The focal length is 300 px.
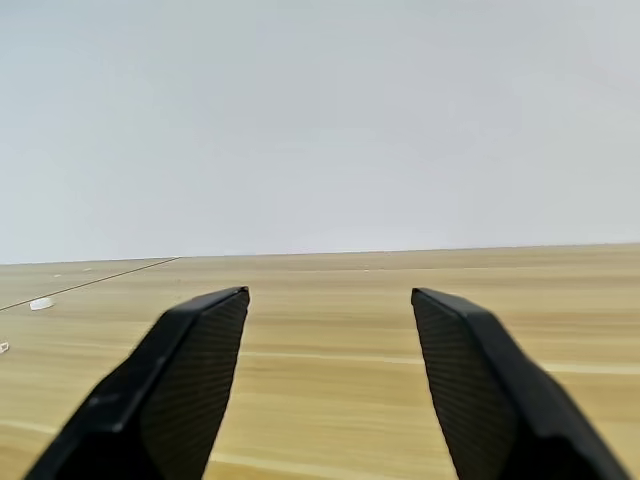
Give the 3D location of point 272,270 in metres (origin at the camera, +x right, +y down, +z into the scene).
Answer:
(-0.089, 0.019, 0.521)

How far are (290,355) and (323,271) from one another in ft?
0.760

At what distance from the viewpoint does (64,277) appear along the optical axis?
23.25 inches

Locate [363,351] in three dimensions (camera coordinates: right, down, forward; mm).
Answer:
(35, 82, 268)

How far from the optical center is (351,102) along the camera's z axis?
1.686ft

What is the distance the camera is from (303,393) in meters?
0.221

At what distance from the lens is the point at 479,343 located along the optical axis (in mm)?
63

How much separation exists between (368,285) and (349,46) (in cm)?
39.5

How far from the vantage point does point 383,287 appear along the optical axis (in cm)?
40.9

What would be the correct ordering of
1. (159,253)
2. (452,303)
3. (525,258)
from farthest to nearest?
(159,253)
(525,258)
(452,303)

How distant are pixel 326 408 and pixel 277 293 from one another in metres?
0.231

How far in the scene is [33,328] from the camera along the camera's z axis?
0.365m

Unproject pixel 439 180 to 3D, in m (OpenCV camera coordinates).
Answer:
(0.197, -0.135, 0.517)

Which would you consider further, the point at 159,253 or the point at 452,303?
the point at 159,253

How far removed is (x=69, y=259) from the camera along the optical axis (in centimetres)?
71.4

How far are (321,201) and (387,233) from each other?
0.136 metres

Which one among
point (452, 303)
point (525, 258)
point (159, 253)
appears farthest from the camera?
point (159, 253)

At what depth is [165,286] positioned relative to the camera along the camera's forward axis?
48.3 centimetres

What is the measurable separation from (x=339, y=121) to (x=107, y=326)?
0.457m

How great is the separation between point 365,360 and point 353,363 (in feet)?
0.035

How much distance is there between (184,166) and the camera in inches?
23.55

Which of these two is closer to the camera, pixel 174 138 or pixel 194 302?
pixel 194 302
